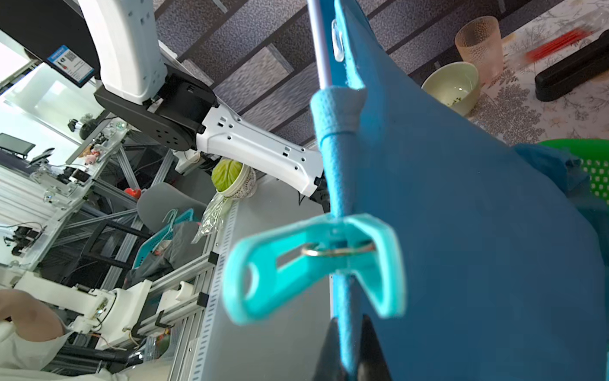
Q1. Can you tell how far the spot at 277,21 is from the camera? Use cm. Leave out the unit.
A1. 62.2

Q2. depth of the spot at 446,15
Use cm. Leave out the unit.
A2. 58.5

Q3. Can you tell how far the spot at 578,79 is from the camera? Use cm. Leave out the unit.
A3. 39.5

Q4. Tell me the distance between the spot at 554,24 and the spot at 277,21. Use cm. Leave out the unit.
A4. 56.4

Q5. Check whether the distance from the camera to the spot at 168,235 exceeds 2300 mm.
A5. no

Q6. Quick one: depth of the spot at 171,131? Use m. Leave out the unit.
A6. 0.429

